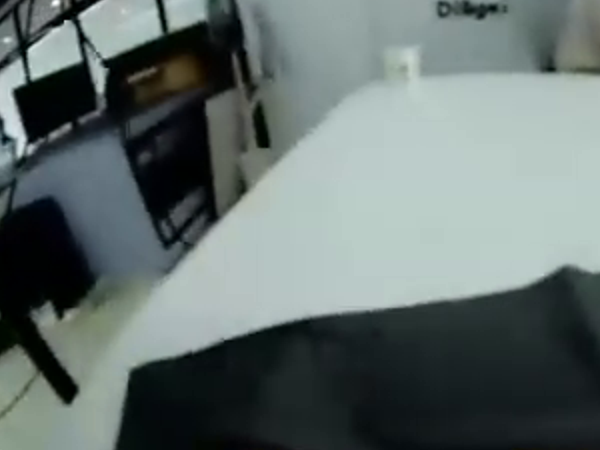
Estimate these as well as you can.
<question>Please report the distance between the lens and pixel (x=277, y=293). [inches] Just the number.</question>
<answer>10.5</answer>
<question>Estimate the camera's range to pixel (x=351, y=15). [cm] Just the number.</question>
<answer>214.5</answer>
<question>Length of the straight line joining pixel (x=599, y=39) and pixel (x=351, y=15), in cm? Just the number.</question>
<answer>150.7</answer>
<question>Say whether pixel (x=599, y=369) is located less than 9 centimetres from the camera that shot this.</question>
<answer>no</answer>
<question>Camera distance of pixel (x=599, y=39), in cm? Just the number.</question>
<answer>88.3</answer>
